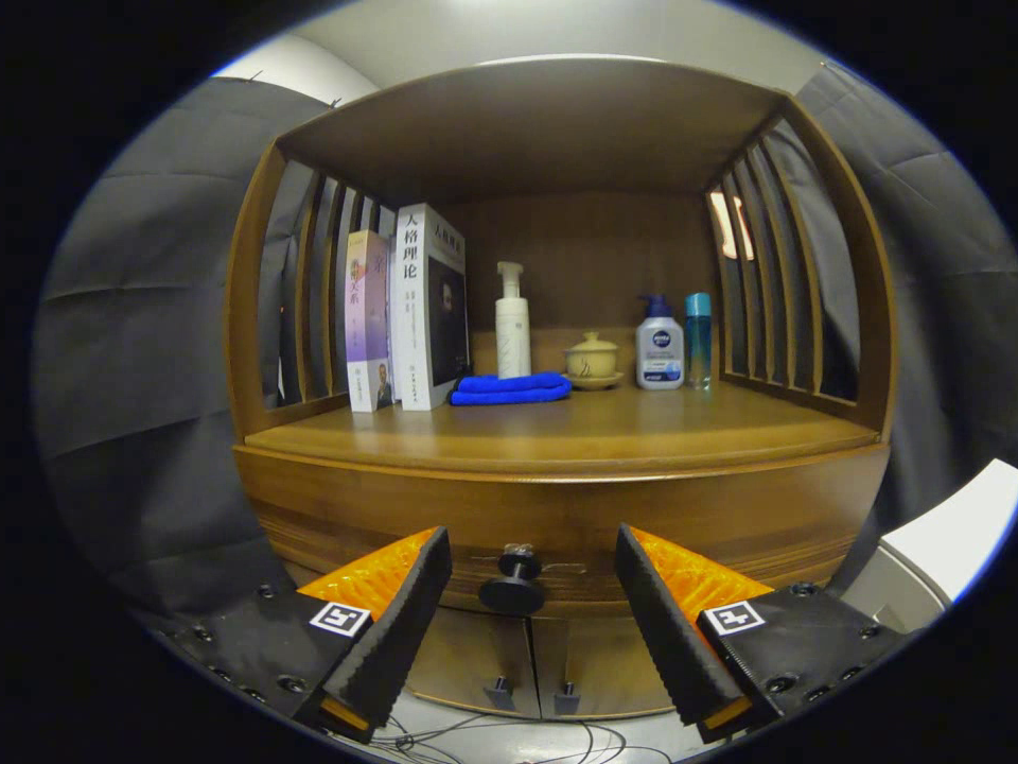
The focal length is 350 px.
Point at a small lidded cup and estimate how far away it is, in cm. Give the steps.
Position in the image: (592, 359)
Edge pixels: (565, 360), (619, 360)
Size in the image = 619 − 565 = 54 px
Real size ≈ 7.1 cm
Distance from the camera = focal length × real size ÷ size in the image = 350 × 7.1 ÷ 54 = 46.0 cm
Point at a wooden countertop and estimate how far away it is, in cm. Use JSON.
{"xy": [574, 430], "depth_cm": 26.4}
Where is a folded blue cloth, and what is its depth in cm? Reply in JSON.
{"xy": [510, 388], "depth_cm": 38.4}
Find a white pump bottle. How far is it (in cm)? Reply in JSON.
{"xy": [512, 323], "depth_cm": 43.1}
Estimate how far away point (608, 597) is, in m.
0.194
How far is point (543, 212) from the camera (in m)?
0.498
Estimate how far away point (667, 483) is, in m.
0.180
